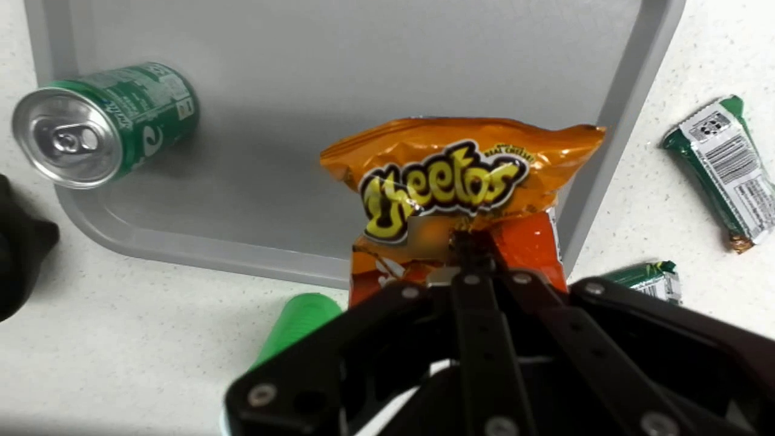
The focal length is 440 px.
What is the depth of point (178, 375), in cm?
44.6
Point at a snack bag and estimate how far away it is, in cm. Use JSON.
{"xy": [445, 174], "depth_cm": 15.1}
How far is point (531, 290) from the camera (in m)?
0.120
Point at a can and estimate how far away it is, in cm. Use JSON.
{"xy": [98, 120], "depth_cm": 22.5}
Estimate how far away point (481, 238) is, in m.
0.154
